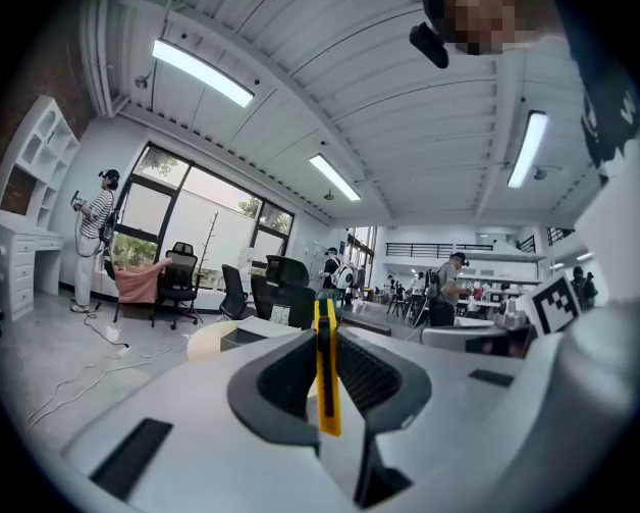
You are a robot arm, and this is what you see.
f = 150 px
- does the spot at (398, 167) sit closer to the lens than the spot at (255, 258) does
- Yes
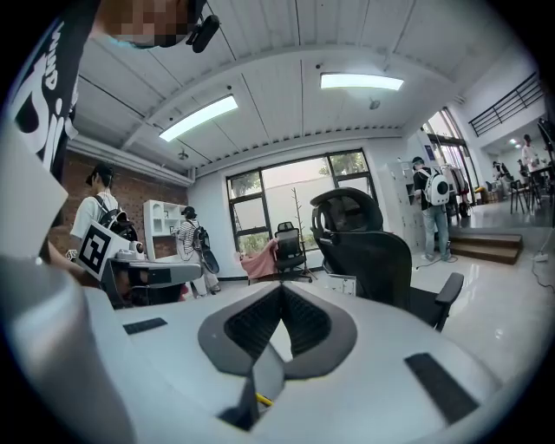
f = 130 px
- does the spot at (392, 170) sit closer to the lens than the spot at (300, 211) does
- Yes
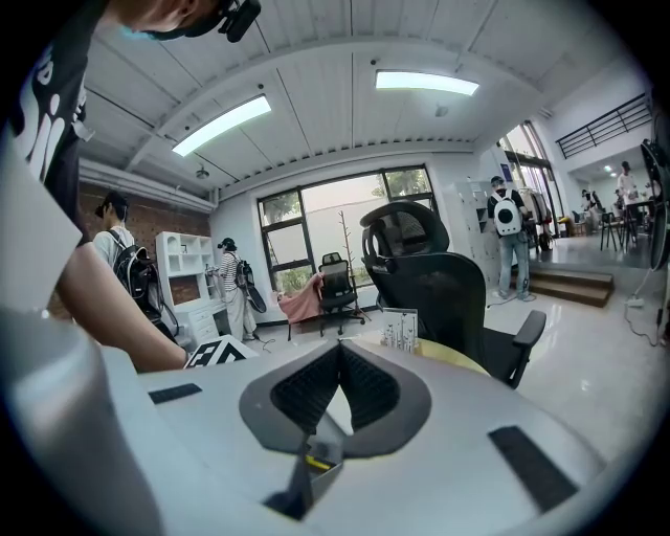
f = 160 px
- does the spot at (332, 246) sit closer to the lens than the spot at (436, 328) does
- No
